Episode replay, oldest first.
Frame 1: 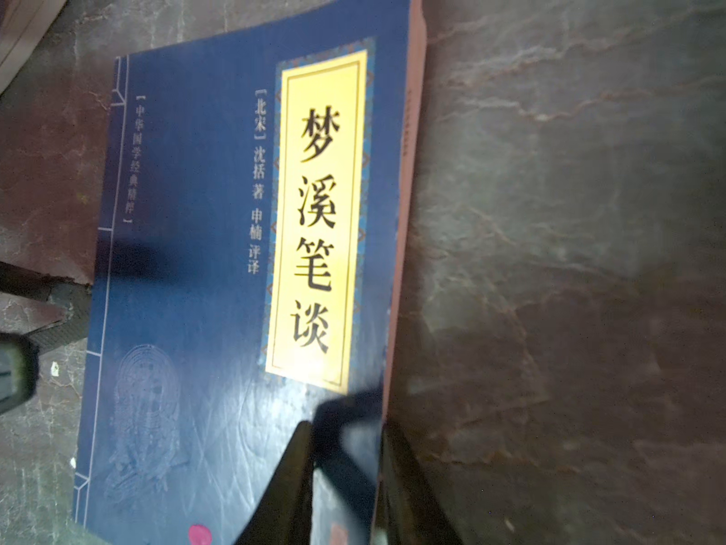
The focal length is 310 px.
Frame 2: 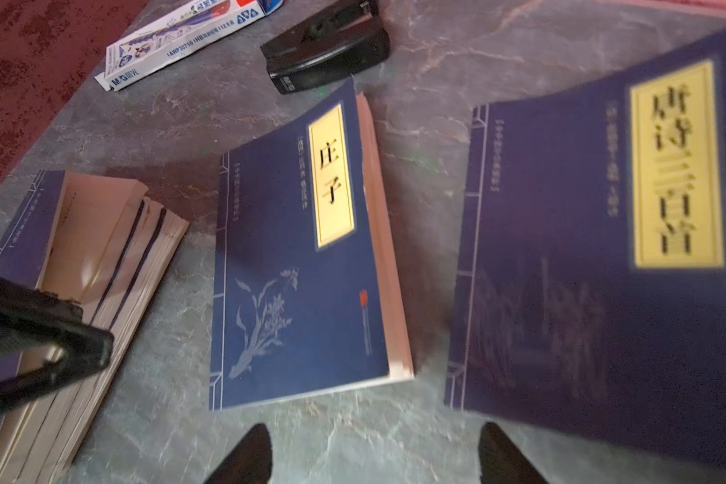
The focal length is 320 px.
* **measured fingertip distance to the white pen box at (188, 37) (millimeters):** 399
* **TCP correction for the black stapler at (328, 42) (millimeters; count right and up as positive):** (-38, 126)
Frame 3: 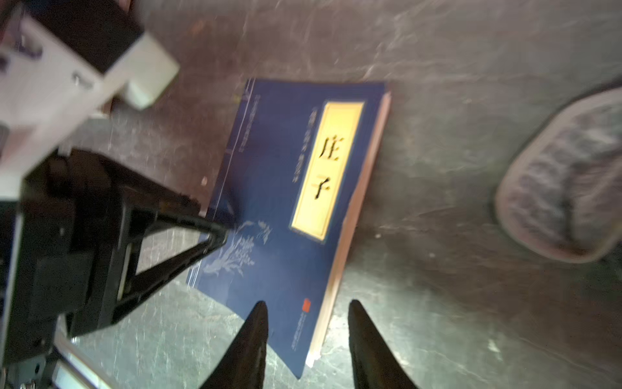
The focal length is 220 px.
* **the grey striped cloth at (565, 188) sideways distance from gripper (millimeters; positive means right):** 169
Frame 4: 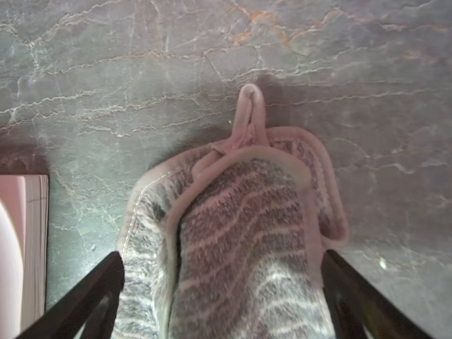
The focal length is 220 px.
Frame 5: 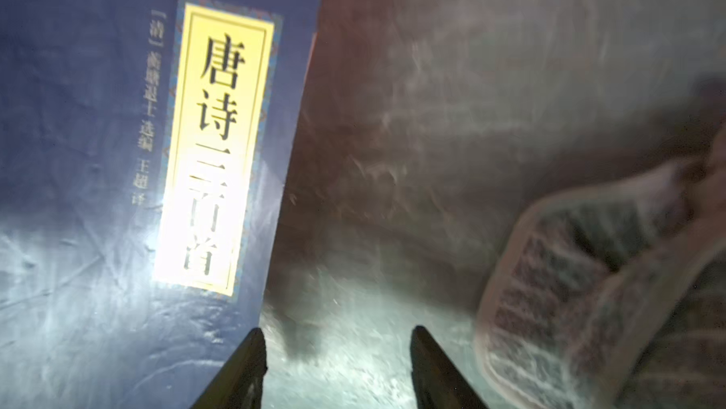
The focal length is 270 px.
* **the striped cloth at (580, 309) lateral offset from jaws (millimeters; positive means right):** 118
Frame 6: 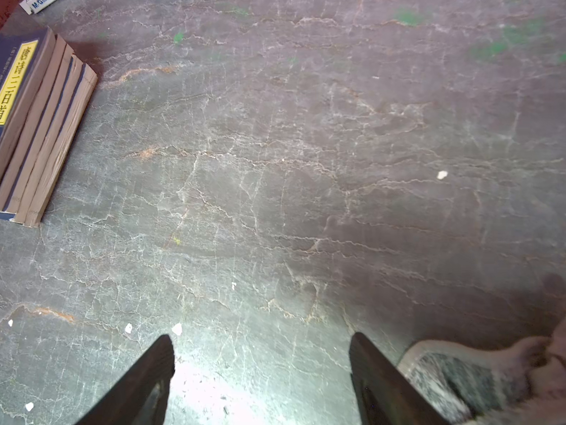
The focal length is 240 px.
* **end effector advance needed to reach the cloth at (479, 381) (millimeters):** 23
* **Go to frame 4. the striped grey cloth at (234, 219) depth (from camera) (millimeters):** 110
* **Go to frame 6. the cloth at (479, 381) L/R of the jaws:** right
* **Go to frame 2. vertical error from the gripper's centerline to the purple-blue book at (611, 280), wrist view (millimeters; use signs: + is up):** 9
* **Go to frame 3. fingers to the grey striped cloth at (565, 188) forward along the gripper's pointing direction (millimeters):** 68
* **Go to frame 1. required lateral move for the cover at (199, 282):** left
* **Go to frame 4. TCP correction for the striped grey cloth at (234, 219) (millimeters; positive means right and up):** (6, 6)
